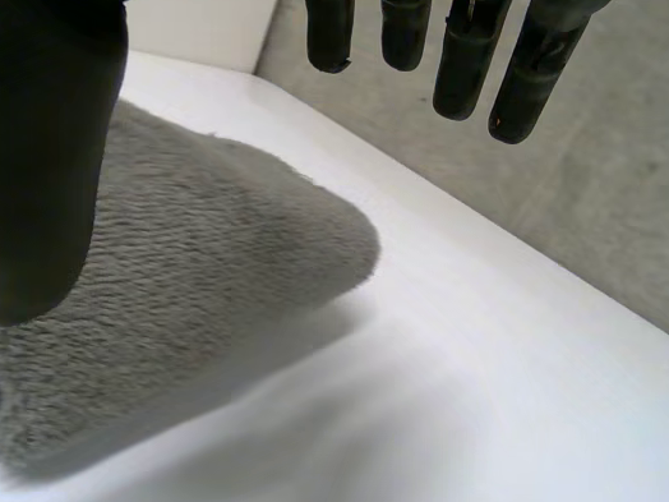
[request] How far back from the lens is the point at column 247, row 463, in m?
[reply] roughly 0.215 m
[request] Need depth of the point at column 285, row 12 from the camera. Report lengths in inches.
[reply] roughly 35.8 in
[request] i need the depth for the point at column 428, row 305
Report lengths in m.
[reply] roughly 0.401 m
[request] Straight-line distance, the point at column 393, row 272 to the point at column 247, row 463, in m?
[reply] roughly 0.245 m
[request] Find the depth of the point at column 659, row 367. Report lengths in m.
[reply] roughly 0.503 m
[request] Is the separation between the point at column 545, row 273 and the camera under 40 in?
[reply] yes
